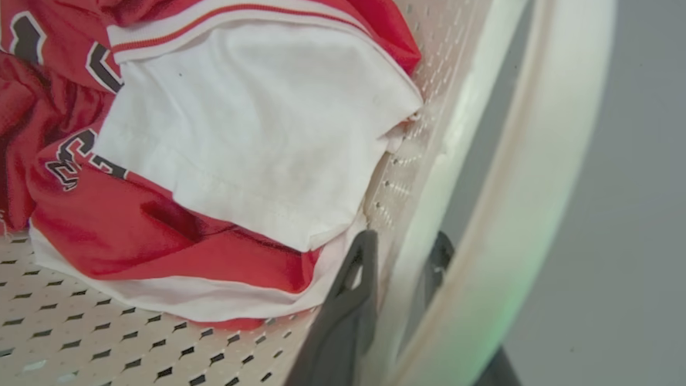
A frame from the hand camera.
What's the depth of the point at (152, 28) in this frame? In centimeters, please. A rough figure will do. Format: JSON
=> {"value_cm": 21}
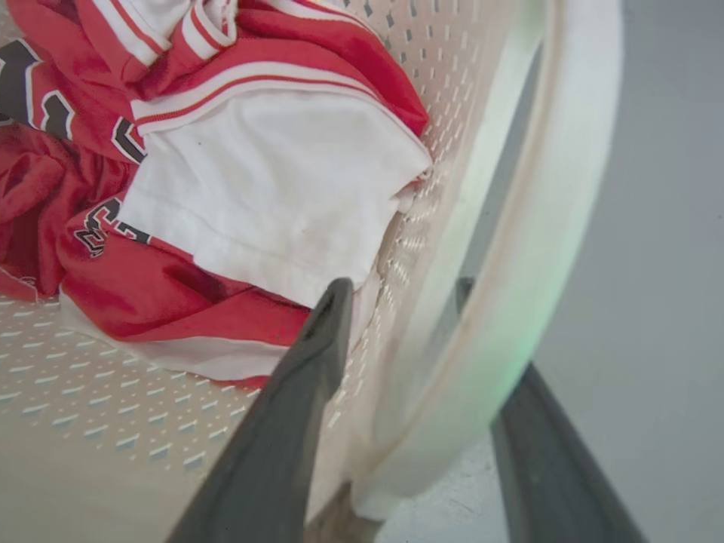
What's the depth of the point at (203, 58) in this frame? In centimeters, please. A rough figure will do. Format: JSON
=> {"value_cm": 20}
